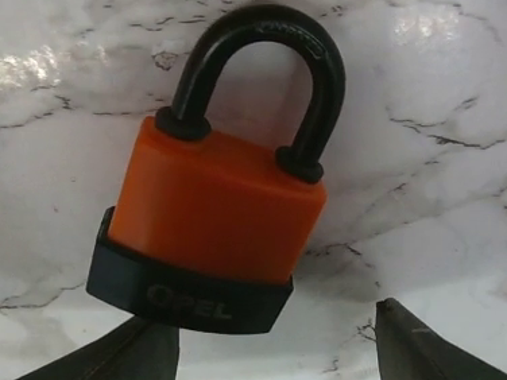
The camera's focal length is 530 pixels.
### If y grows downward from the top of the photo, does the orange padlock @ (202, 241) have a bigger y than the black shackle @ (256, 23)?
yes

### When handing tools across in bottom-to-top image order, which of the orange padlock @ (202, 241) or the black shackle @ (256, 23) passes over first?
the orange padlock

